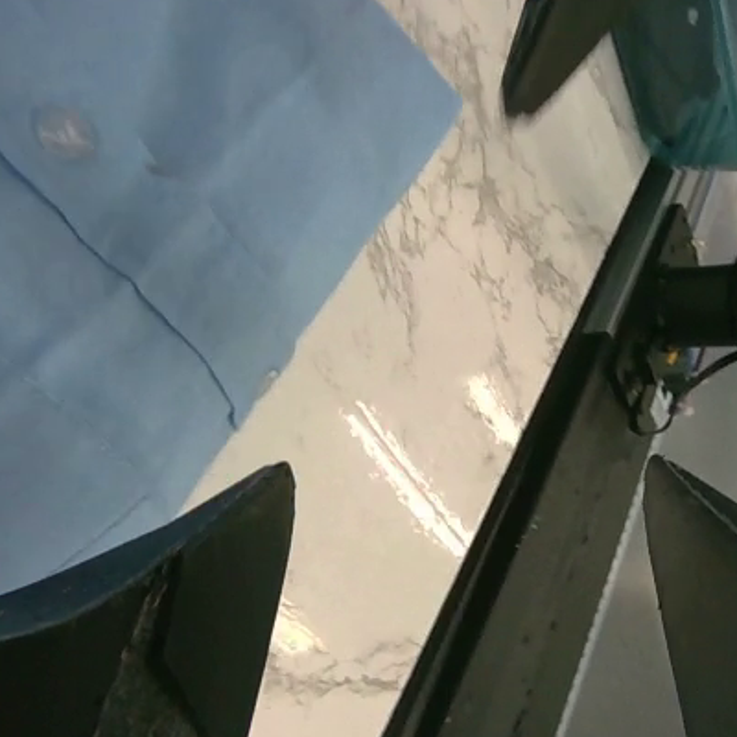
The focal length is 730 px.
Which lateral direction should the end effector move to get clear of the button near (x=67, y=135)?
=> right
If the gripper wants to line up with the cloth near (x=144, y=146), which way should it move laterally?
=> left
